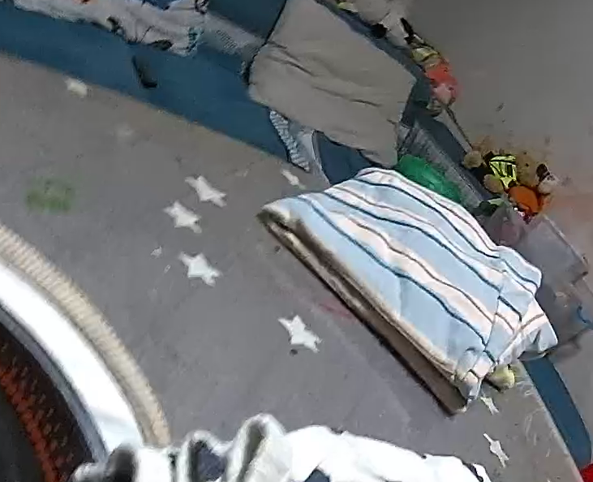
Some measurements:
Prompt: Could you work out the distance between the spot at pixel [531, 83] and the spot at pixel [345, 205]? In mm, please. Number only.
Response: 1976

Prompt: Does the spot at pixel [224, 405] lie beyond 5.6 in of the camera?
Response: yes

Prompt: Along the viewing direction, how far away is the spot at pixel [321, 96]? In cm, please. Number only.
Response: 196.9

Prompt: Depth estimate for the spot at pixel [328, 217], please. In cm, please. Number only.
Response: 46.4

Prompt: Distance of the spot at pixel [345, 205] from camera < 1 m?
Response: yes

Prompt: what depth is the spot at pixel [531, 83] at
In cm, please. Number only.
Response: 217.7

